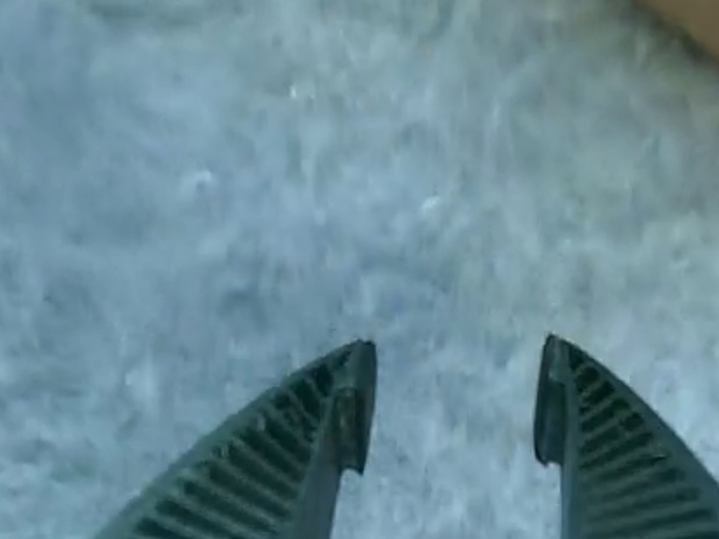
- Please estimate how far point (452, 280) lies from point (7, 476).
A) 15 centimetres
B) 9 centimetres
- B) 9 centimetres
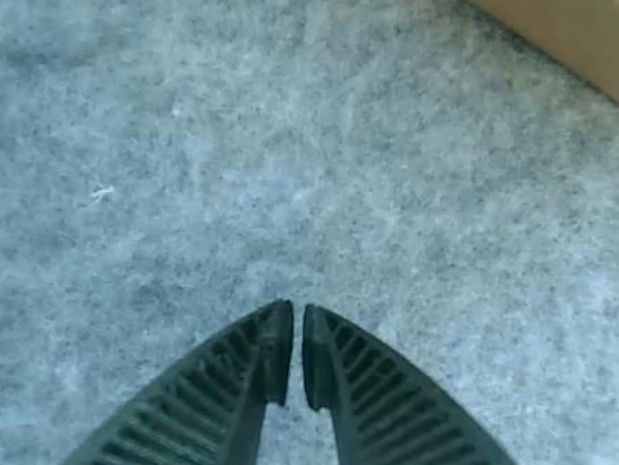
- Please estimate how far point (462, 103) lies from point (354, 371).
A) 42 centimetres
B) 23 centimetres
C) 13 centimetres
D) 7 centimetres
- D) 7 centimetres
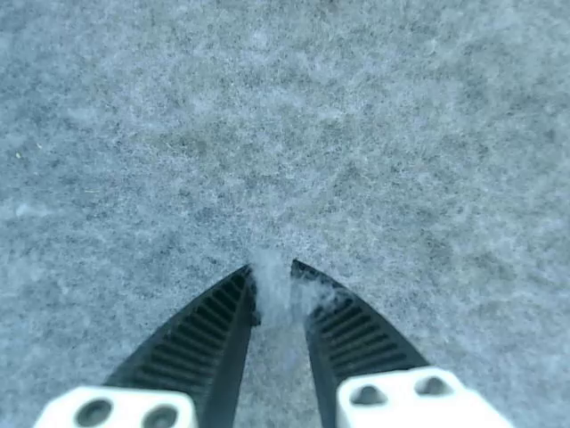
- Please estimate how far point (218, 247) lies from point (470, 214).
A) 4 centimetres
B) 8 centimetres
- B) 8 centimetres
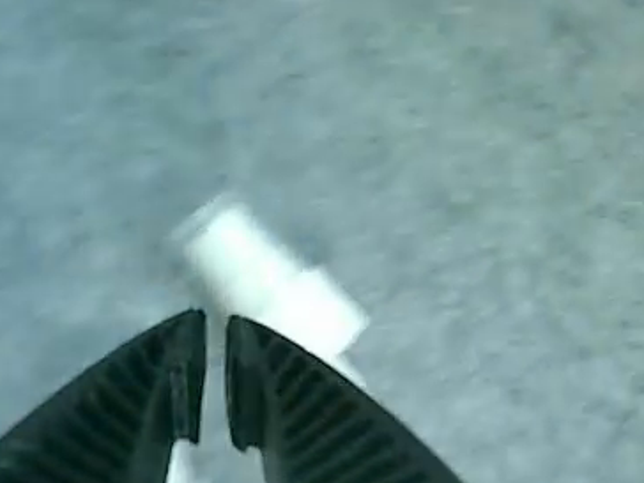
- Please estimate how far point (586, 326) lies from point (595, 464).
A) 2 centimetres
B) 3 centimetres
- B) 3 centimetres
